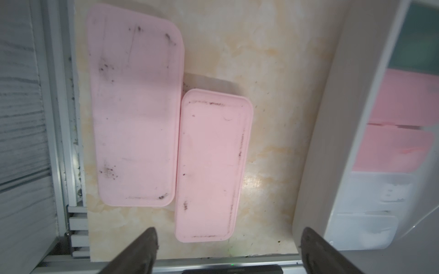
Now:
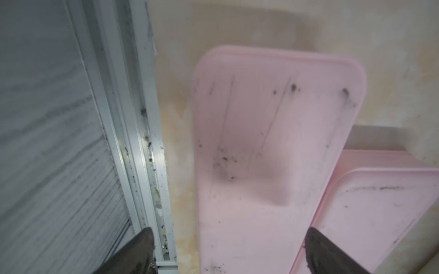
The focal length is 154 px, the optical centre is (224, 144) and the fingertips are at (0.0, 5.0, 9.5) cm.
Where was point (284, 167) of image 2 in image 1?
[145, 77]
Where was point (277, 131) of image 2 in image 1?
[135, 52]
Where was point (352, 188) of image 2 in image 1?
[192, 100]
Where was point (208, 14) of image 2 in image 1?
out of view
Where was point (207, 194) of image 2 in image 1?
[96, 91]
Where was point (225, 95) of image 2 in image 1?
[102, 26]
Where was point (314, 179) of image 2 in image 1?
[166, 90]
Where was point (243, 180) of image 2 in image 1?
[120, 83]
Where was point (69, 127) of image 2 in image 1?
[7, 57]
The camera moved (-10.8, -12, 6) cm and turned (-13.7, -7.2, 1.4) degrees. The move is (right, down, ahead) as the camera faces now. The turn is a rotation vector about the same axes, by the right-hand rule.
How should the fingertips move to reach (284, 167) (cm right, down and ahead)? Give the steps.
In image 1: (145, 77)
Lens distortion: small
With the camera's turn undone = (145, 77) rotated by (13.7, 7.2, -1.4) degrees = (157, 35)
Parallax in y = 35 − 167 = -132 px
Pixels from centre = 35 − 144 = -109 px
Depth = (focal length × move down − pixels from centre × move ahead) / parallax = (154 × (-12) − (-109) × 6) / (-132) = (-1848 − (-654)) / (-132) = -1194 / (-132) = 9.0 cm
Right of the camera = (x − centre x) × depth / focal length = (284 − 224) × 9.0 / 154 = 3.5 cm
Down from the camera = (y − centre y) × depth / focal length = (167 − 144) × 9.0 / 154 = 1.3 cm
Offset = (right, down, depth) − fingertips = (3.5, 1.3, 9.0) − (0.0, 5.0, 9.5) = (3.5, -3.7, -0.5) cm
Is that point where the fingertips would close? no
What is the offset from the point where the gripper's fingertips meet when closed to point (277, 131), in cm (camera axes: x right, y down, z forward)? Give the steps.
In image 1: (135, 52)
Lens distortion: small
With the camera's turn undone = (135, 52) rotated by (13.7, 7.2, -1.4) degrees = (142, 4)
Parallax in x = 142 − 277 = -135 px
Pixels from centre = 142 − 224 = -82 px
Depth = (focal length × move right − pixels from centre × move ahead) / parallax = (154 × (-10.8) − (-82) × 6) / (-135) = (-1663.2 − (-492)) / (-135) = -1171.2 / (-135) = 8.7 cm
Right of the camera = (x − centre x) × depth / focal length = (277 − 224) × 8.7 / 154 = 3.0 cm
Down from the camera = (y − centre y) × depth / focal length = (131 − 144) × 8.7 / 154 = -0.7 cm
Offset = (right, down, depth) − fingertips = (3.0, -0.7, 8.7) − (0.0, 5.0, 9.5) = (3.0, -5.7, -0.8) cm
Is that point where the fingertips would close? no
